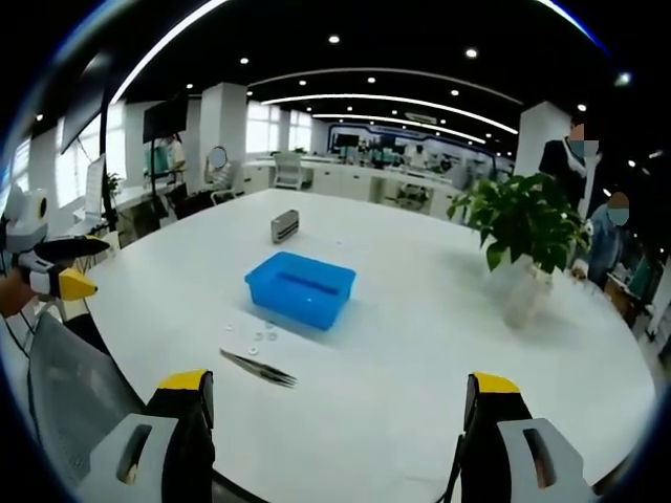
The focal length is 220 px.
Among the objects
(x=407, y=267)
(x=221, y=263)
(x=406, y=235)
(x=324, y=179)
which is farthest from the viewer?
(x=324, y=179)

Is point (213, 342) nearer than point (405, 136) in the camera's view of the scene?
Yes

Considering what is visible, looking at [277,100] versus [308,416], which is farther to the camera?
[277,100]

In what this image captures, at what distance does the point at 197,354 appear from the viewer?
263 mm

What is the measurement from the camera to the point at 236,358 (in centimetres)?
27.4

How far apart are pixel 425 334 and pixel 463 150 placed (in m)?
5.847

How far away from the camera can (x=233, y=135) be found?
3.366 meters

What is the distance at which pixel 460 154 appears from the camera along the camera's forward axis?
4417 mm

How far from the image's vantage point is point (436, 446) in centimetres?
18.1

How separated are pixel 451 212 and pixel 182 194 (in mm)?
2508

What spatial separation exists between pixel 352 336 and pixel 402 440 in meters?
0.179

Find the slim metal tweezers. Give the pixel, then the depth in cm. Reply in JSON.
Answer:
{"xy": [259, 368], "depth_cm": 26.8}

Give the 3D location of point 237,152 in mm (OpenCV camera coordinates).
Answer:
(-2046, -2368, 3747)

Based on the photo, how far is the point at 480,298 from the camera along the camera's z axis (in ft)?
1.494

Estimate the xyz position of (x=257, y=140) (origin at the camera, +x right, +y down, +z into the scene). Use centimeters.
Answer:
(-206.6, -327.6, 475.0)

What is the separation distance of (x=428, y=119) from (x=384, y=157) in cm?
160.0

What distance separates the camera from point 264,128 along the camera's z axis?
4.805m

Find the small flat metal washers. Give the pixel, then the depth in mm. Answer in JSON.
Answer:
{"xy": [258, 335], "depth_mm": 318}

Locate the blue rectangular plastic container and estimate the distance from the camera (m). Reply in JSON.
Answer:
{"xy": [300, 287], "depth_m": 0.430}

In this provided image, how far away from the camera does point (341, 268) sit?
41.0 cm
